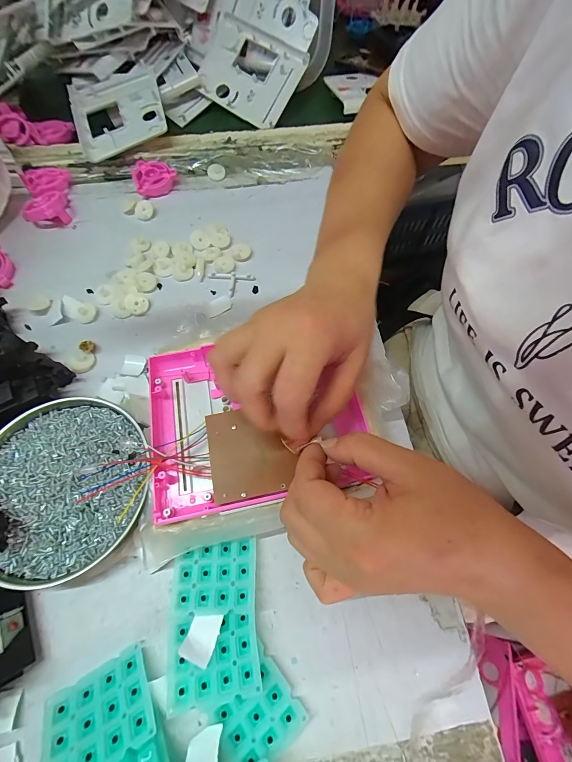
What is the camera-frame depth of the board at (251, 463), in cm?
24.2
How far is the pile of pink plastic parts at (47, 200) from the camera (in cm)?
39.7
